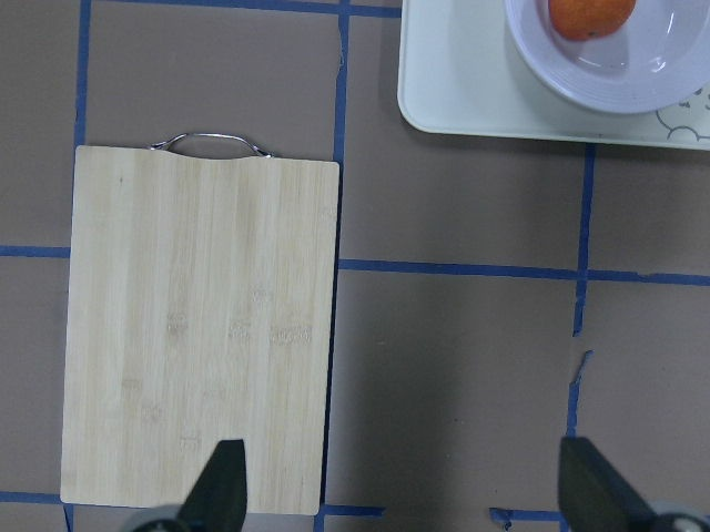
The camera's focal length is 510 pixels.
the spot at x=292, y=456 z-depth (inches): 18.9
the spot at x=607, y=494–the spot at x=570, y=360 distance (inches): 15.9
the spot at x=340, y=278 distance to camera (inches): 19.2
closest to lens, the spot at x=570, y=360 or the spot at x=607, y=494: spot at x=607, y=494
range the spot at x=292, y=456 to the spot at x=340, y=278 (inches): 6.7
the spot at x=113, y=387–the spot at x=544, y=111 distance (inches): 18.7
